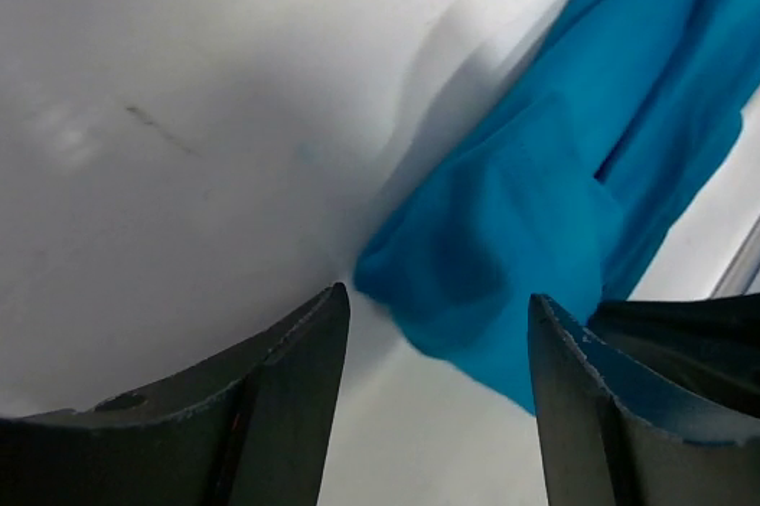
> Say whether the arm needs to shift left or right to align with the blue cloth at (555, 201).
right
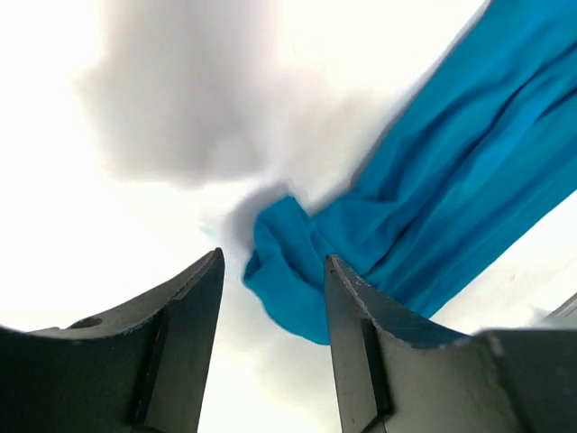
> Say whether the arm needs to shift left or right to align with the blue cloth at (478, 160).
right
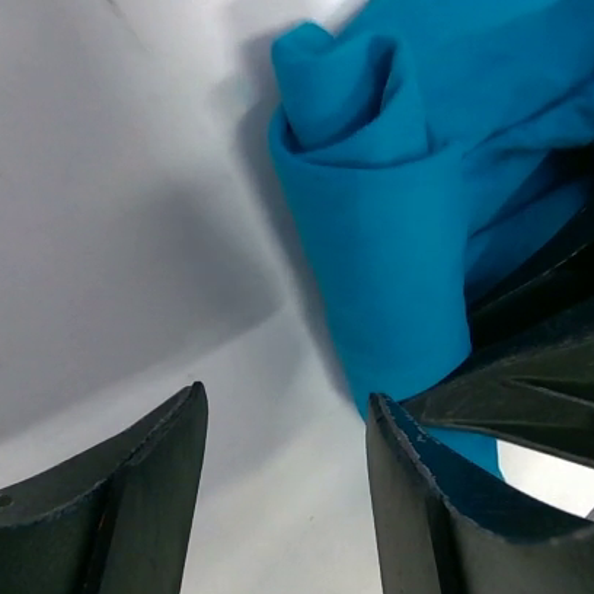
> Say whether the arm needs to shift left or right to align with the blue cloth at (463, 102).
right
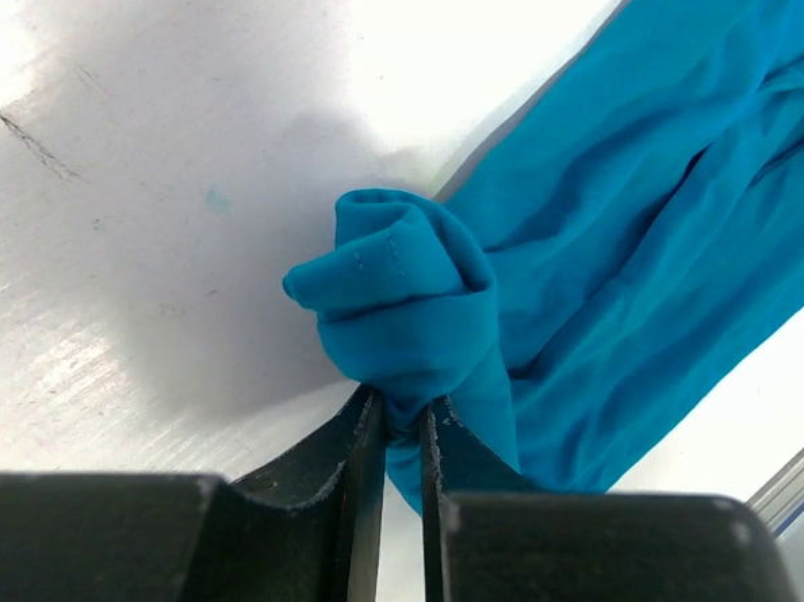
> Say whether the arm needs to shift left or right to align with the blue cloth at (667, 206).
right
